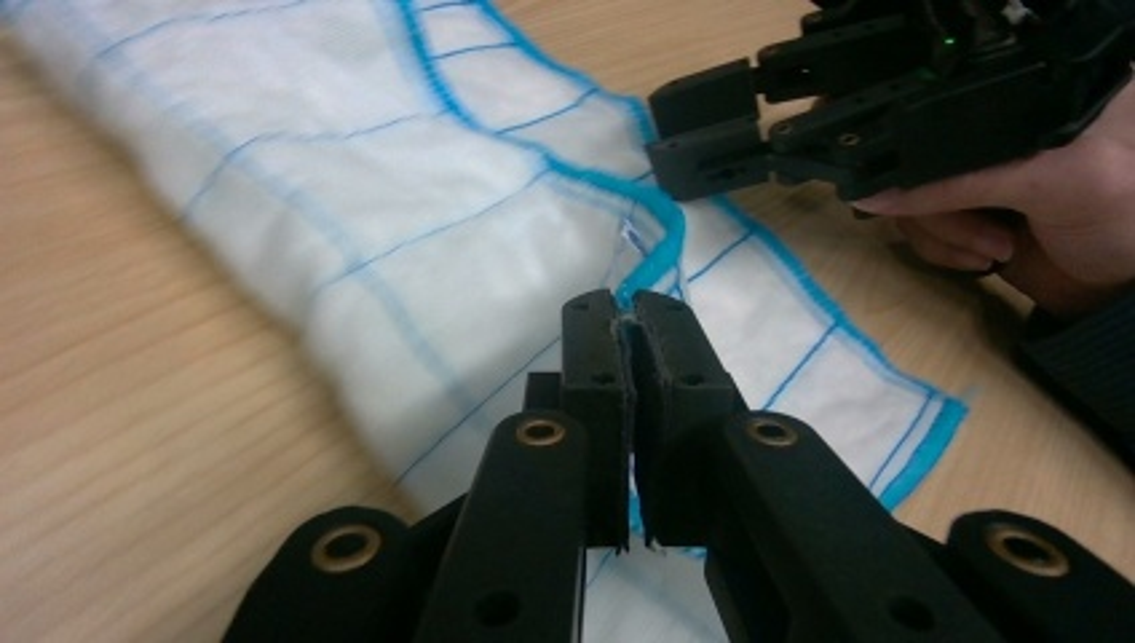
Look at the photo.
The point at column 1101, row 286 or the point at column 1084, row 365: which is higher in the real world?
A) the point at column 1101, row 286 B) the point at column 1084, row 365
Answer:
A
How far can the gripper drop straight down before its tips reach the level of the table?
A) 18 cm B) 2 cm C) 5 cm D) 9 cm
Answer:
C
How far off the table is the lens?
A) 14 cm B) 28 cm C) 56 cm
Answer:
A
